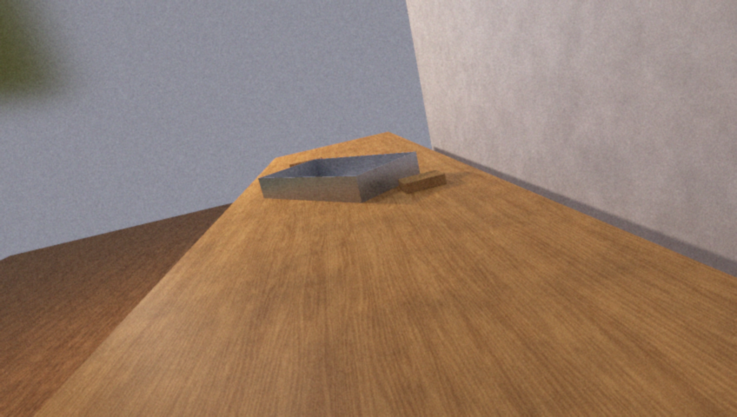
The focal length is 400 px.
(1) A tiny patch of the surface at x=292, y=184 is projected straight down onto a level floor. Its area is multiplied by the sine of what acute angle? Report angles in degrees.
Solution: Roughly 0 degrees.
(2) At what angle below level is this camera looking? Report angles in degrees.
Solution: Roughly 15 degrees.
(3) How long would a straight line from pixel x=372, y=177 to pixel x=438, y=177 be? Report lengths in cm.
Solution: Roughly 11.3 cm.
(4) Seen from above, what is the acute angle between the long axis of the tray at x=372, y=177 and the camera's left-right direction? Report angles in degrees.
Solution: Roughly 45 degrees.
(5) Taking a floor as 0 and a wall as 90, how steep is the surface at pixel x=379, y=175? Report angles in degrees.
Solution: Roughly 90 degrees.
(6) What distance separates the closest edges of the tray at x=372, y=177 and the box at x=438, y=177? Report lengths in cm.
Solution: Roughly 1.9 cm.
